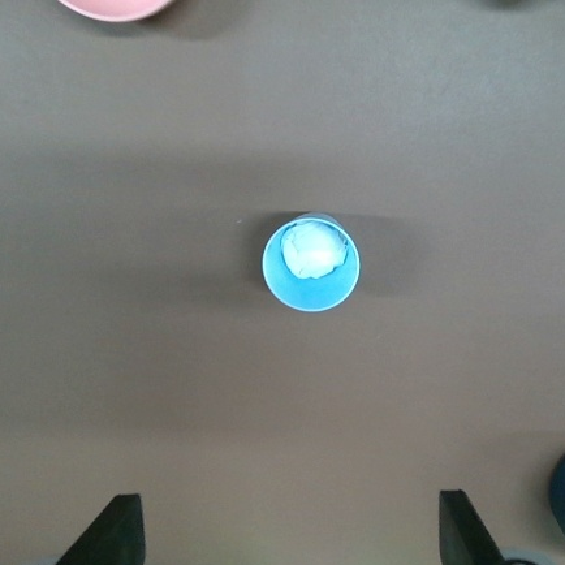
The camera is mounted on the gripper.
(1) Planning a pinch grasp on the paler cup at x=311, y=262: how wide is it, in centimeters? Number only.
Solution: 8.5
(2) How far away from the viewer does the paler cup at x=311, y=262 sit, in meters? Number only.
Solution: 0.458
